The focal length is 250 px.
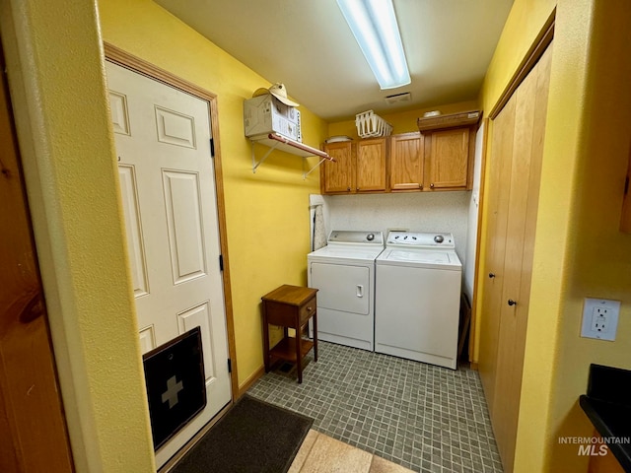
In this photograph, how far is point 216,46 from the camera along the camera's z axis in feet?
5.36

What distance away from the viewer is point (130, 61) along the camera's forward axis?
3.91ft

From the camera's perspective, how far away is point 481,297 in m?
2.04

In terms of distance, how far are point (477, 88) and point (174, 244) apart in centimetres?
284

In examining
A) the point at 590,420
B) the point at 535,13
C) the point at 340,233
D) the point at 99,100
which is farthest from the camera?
the point at 340,233

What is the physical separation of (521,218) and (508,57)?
0.96 metres

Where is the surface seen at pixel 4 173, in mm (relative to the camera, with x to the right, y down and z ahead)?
(-551, -111, 443)

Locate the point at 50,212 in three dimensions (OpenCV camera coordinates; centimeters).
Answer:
(-50, -5, 47)

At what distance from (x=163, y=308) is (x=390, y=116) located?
9.65 feet

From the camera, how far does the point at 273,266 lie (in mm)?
2318

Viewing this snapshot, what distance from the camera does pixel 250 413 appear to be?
5.75 ft

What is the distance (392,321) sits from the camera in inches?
92.5

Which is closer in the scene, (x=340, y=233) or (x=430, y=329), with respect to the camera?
(x=430, y=329)

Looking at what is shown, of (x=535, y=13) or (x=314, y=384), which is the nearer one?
(x=535, y=13)

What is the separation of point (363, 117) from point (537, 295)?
7.74 feet

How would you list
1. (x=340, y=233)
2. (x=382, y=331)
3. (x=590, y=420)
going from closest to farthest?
(x=590, y=420), (x=382, y=331), (x=340, y=233)

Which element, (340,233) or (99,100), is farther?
(340,233)

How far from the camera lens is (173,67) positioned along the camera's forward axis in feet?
4.56

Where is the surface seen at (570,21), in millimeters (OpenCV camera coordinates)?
(768, -649, 753)

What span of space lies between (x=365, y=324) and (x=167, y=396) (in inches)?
67.0

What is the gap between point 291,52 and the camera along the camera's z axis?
1.73 m

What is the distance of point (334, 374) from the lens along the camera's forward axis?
7.05 ft

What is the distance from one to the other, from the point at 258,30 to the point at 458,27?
1196mm
